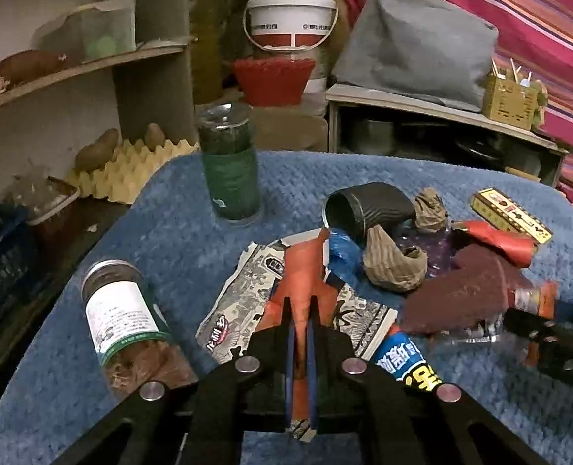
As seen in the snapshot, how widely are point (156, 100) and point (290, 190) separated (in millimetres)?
563

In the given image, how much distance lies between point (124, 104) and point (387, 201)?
0.802m

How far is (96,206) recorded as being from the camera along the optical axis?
1.803ft

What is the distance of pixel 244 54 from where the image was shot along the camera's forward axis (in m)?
0.895

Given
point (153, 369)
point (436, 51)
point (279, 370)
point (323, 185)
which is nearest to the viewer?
point (279, 370)

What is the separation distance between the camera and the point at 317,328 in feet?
0.313

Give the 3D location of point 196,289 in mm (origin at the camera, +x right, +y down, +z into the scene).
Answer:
(-79, 49, 255)

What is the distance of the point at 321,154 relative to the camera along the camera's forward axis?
456 mm

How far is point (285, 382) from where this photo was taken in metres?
0.074

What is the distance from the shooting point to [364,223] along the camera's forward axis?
0.271 meters

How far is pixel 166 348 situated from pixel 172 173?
1.101ft

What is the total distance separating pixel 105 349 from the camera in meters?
0.150

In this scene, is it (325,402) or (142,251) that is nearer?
(325,402)

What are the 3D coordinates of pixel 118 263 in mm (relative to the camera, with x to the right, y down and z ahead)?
(-132, 24, 212)

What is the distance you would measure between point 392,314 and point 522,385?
136 mm

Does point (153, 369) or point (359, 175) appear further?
point (359, 175)

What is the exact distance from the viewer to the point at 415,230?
302 mm
